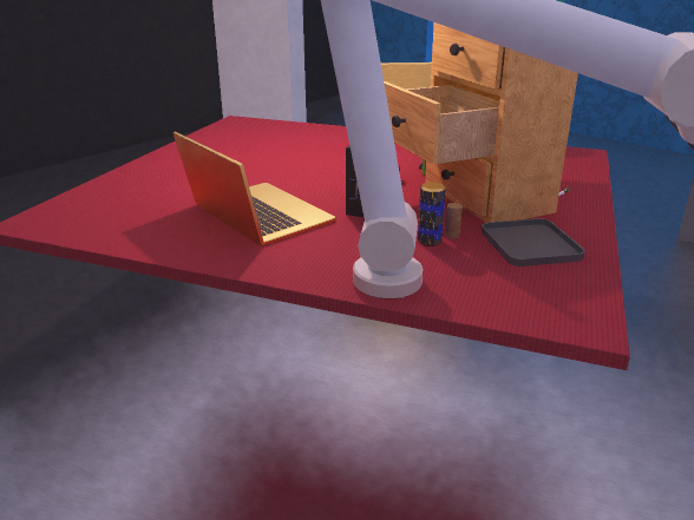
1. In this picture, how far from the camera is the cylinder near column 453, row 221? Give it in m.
1.31
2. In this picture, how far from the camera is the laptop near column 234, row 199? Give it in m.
1.29
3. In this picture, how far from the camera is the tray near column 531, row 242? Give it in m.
1.31
